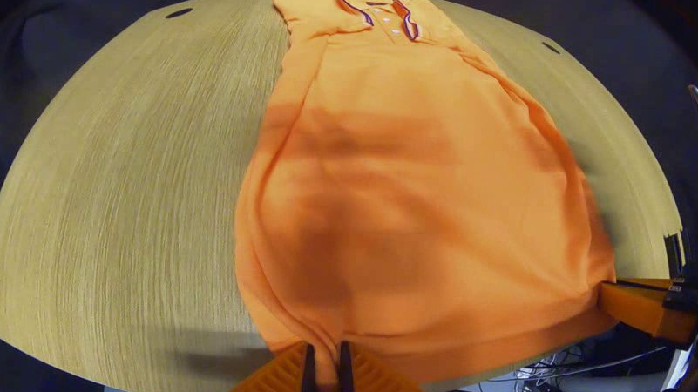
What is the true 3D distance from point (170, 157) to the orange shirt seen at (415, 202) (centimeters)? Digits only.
17.9

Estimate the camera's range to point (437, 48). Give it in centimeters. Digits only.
27.5

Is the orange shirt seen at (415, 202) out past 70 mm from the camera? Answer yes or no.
Yes

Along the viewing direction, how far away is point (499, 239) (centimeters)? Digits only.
16.5

